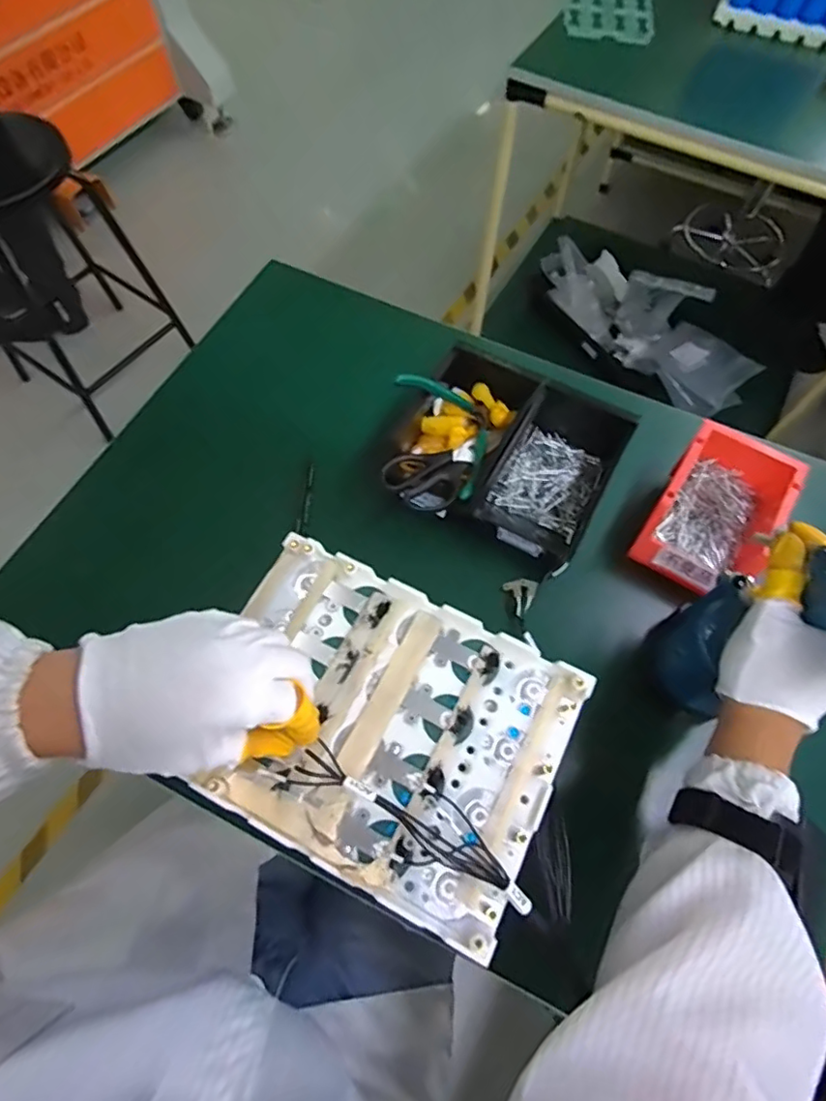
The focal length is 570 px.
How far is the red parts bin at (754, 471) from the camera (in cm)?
56.8
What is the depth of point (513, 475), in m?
0.560
